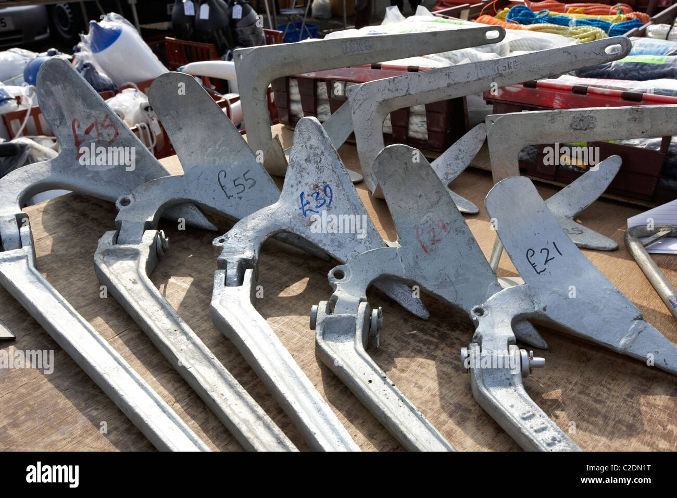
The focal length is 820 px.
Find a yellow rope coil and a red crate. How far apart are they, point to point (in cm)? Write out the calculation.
Yellow rope coil: at (571, 32), depth ≈ 224.7 cm
Red crate: at (436, 112), depth ≈ 186.9 cm
Difference across the image ≈ 50.3 cm
Depth difference = 224.7 - 186.9 = 37.8 cm
Distance = sqrt(difference across the image^2 + depth difference^2) = sqrt(50.3^2 + 37.8^2) = 62.9 cm
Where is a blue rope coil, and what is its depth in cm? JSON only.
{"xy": [564, 20], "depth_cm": 238.0}
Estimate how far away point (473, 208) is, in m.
1.721
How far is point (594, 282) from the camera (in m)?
1.371
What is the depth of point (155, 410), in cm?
127.0
